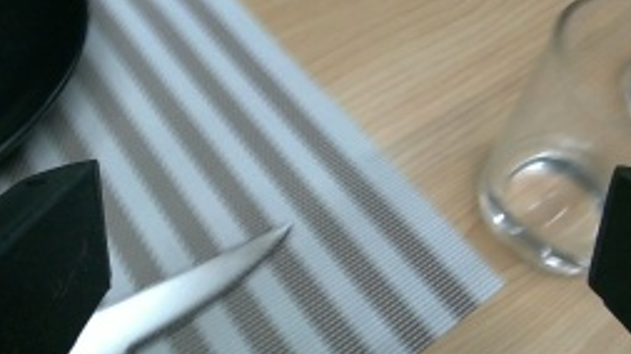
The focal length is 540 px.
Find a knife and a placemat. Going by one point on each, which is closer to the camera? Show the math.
Knife: at (125, 325), depth ≈ 18.7 cm
Placemat: at (235, 155), depth ≈ 23.6 cm
Comparison: 18.7 < 23.6
Closer to the camera: knife
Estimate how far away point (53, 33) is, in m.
0.245
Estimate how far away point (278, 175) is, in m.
0.232
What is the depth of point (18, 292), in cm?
7.0
